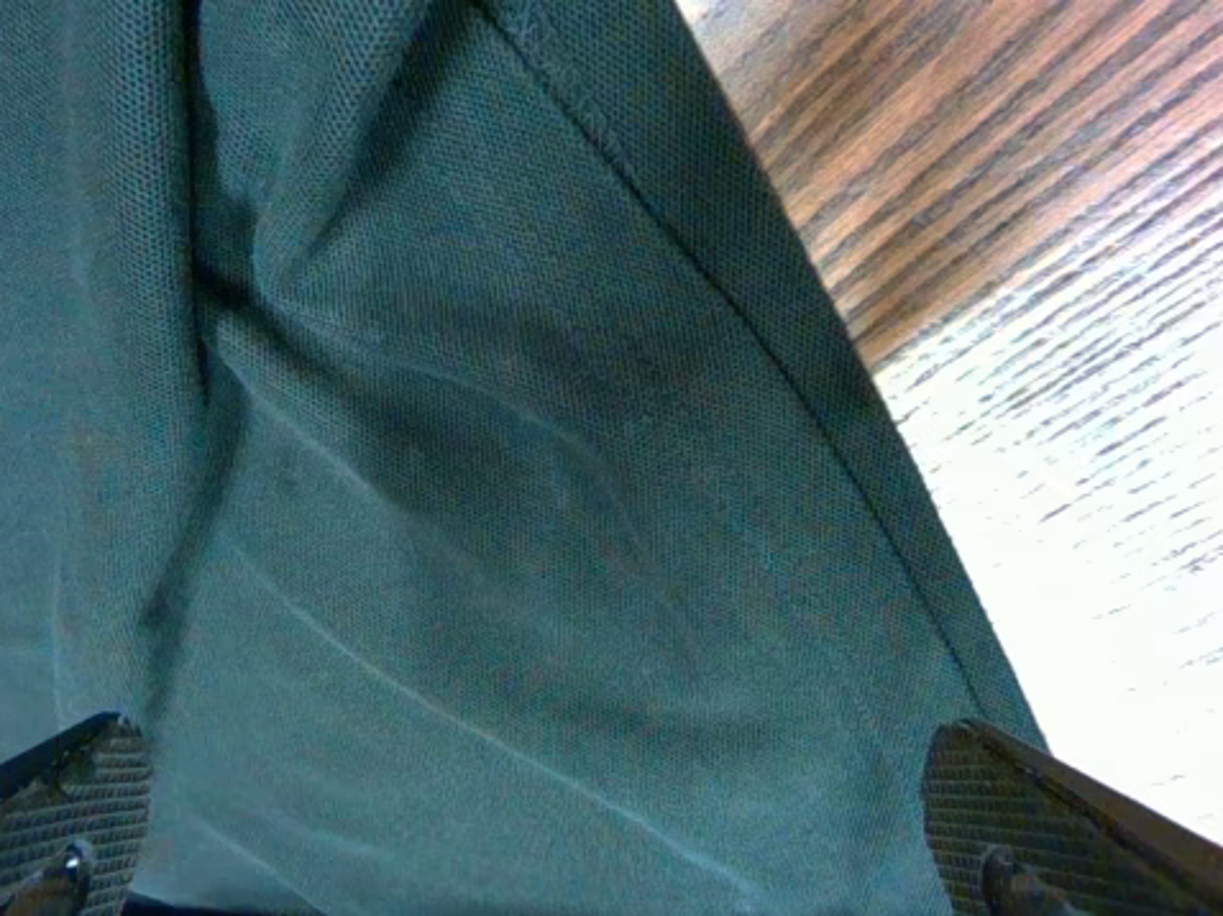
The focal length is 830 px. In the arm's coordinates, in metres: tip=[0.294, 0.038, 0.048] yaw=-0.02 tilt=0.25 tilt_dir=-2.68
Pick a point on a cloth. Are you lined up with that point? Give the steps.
Cloth: at (305, 420)
Spot straight below the gripper: (610, 490)
Offset right in the image ≈ -0.054 m
Offset up in the image ≈ 0.008 m
Image right, in the arm's axes = (cos(yaw), sin(yaw)) = (cos(-0.02), sin(-0.02)) = (1.000, -0.020)
Image up, in the arm's axes = (-sin(yaw), cos(yaw)) = (0.020, 1.000)
Move = offset right * image right + offset up * image up = -0.054 * (1.000, -0.020) + 0.008 * (0.020, 1.000) = (-0.054, 0.009) m
Target = tip + move = (0.294, 0.038) + (-0.054, 0.009) = (0.240, 0.047) m
Length of the move = sqrt((-0.054)^2 + 0.009^2) = 0.055 m
Lined up (within 0.02 m)? 0.055 >= 0.02, so no
